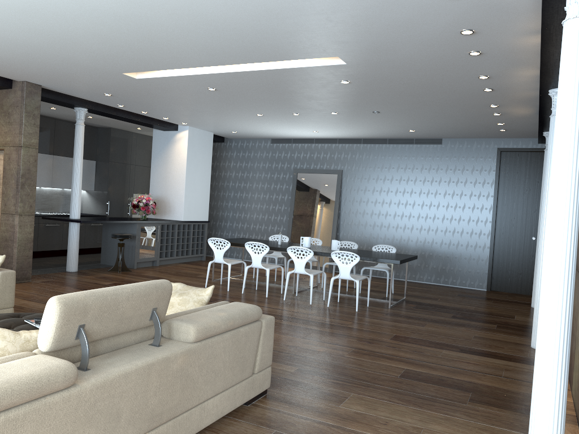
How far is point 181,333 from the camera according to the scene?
114 inches

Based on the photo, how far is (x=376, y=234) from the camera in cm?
1085

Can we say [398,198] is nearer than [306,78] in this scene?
No

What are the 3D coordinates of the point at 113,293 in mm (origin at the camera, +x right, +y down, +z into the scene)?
(-879, 383, 2509)

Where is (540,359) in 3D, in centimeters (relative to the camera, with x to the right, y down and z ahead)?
(148, 84, 295)

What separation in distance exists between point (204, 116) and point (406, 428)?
7.34 metres

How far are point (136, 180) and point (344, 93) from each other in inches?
295

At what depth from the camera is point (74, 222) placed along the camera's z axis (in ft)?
29.1

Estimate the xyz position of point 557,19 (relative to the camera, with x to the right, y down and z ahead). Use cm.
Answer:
(194, -143, 364)

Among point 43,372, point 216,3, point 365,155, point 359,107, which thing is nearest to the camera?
point 43,372

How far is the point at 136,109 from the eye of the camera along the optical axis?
9.17m

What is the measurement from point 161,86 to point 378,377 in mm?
5036

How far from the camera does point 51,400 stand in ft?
6.62

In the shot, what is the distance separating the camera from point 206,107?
8.51m

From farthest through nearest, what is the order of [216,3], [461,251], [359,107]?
[461,251], [359,107], [216,3]

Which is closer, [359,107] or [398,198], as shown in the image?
[359,107]

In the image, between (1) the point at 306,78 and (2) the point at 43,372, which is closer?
(2) the point at 43,372

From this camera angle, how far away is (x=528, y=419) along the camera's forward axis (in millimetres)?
3589

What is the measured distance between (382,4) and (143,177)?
10.1 m

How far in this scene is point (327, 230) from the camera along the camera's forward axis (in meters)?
11.2

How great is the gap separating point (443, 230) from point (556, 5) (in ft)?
23.5

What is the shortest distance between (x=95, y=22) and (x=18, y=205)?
12.8ft

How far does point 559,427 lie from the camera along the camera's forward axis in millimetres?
2905
